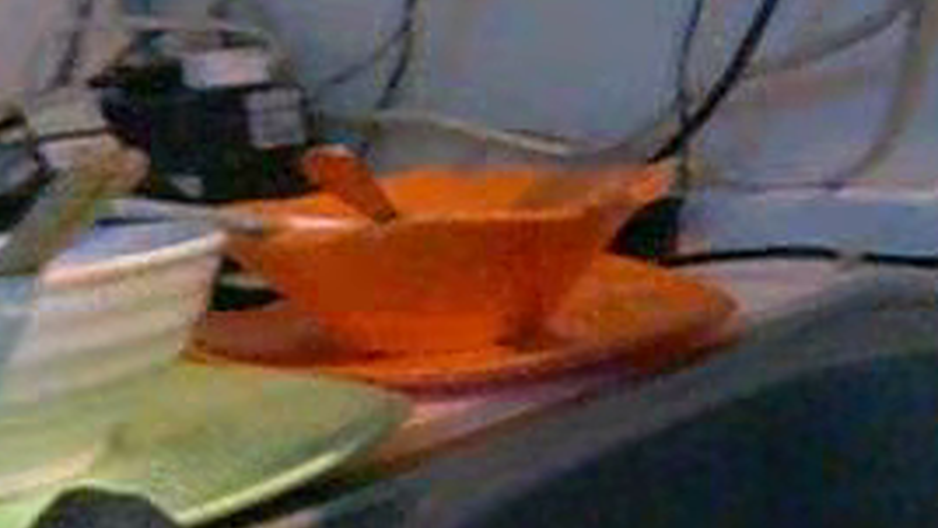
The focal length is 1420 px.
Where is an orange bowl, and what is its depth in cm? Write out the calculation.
Location: (470, 270)
Opposite edges: (247, 263), (596, 258)
Span in the image = √((596 − 247)² + (263 − 258)²) = 349 px
Physical span ≈ 13.0 cm
Distance from the camera = focal length × physical span ÷ span in the image = 1420 × 13.0 ÷ 349 = 52.9 cm
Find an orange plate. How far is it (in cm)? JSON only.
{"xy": [635, 305], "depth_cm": 57.3}
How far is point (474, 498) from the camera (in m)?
0.393
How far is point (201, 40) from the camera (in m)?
0.912
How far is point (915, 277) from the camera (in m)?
0.605
